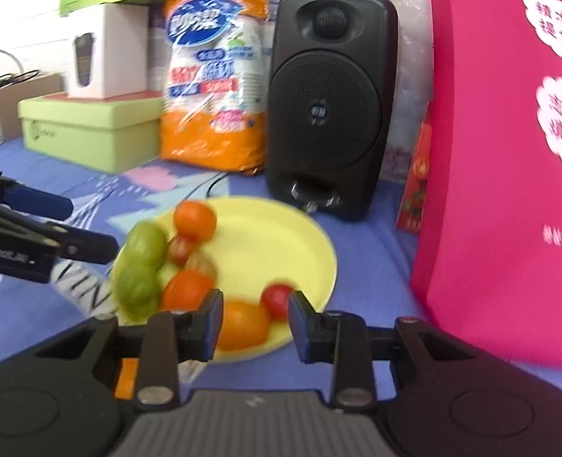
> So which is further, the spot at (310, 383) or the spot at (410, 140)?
It would be the spot at (410, 140).
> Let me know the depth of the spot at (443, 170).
About 0.226 m from the camera.
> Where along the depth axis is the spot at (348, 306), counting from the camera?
Close to 0.263 m.
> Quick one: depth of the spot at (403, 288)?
Somewhere near 0.278 m.
